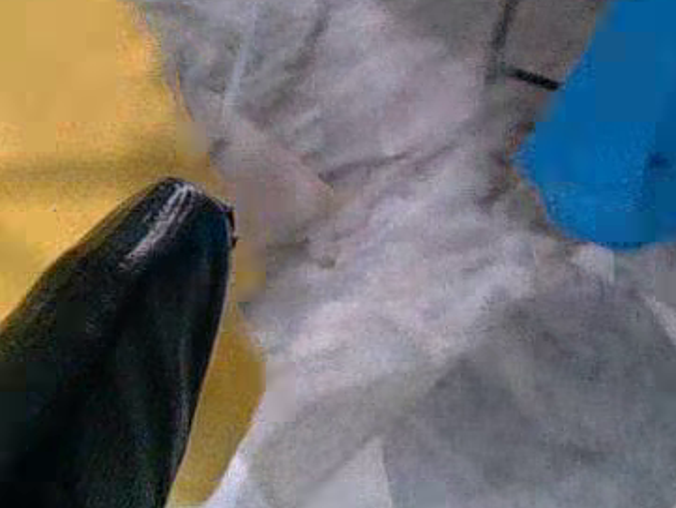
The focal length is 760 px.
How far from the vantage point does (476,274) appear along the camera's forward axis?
3.532ft

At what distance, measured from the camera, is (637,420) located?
37.33 inches

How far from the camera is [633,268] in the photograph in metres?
1.108

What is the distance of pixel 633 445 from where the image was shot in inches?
36.45

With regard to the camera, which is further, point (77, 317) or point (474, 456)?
point (474, 456)

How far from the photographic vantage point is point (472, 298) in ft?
3.434

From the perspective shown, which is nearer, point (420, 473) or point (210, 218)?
point (210, 218)

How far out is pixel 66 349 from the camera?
2.65 inches

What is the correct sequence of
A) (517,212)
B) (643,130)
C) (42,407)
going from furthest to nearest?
1. (517,212)
2. (643,130)
3. (42,407)

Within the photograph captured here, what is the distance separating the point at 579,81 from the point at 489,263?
1.125 ft

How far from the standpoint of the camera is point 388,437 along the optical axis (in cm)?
91.7

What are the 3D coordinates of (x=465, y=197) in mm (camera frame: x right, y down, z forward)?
(199, -88, 1171)

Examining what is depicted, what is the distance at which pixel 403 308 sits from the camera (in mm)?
1029

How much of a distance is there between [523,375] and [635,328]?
0.630 feet

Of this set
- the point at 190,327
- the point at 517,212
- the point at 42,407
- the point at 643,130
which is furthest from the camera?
the point at 517,212

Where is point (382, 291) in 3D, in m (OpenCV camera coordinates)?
(0.063, 0.050, 1.044)

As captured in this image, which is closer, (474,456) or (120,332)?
(120,332)

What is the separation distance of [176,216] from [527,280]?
103.0 centimetres

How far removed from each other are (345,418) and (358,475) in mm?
69

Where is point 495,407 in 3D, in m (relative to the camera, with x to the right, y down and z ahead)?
(0.197, 0.191, 0.948)

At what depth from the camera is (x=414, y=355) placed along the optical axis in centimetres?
98.5

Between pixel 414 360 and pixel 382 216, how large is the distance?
0.809 ft

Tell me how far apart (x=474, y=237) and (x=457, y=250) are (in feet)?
0.130
